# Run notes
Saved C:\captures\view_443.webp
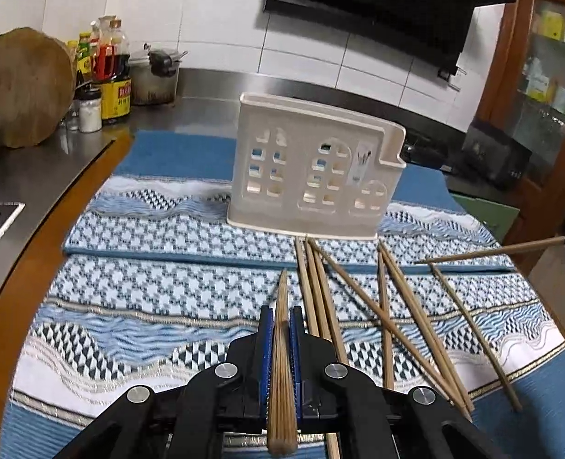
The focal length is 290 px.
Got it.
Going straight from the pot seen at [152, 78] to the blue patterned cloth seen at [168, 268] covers 75.4 centimetres.
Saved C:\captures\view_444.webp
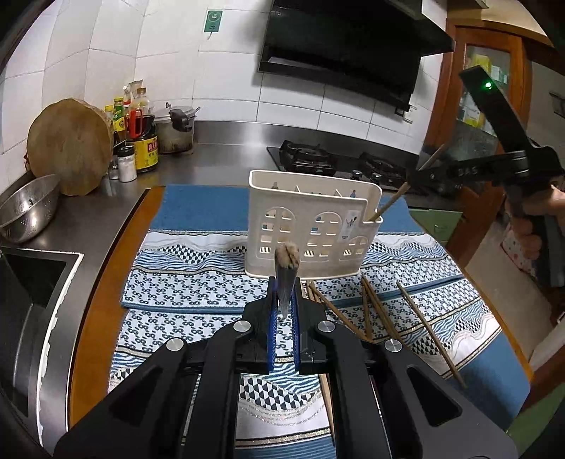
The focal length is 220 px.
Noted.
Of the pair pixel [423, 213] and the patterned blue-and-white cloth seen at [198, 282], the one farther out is pixel [423, 213].
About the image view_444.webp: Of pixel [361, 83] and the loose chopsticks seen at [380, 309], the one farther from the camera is pixel [361, 83].
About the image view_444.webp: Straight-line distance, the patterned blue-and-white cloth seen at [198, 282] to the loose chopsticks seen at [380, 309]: 26.9 centimetres.
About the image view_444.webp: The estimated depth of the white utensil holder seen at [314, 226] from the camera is 27.2 centimetres.
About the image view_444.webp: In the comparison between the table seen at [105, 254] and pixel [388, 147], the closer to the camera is the table seen at [105, 254].
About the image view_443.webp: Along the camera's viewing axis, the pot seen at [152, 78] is 73.0 centimetres out.
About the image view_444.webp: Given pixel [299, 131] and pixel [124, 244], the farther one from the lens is pixel [299, 131].
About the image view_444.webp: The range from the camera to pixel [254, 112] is 96.2 centimetres.
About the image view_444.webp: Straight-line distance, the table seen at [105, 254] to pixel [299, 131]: 101.0 centimetres.
